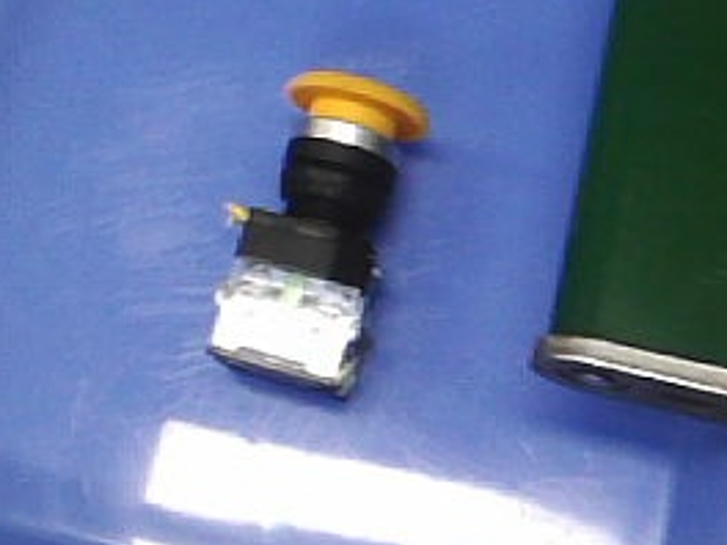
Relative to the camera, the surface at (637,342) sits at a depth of 0.275m.
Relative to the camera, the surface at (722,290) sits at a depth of 0.277m.
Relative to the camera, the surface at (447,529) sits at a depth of 0.334m.
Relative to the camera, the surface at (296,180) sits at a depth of 0.334m.
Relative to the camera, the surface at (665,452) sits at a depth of 0.334m.
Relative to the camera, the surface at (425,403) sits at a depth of 0.343m.
